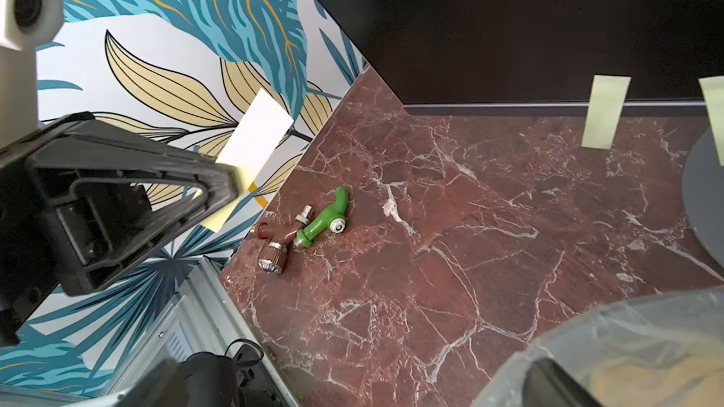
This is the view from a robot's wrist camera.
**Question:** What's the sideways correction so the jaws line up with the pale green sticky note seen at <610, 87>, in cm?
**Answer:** right: 16.4

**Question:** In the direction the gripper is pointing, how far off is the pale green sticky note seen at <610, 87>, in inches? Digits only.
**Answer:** 7.3

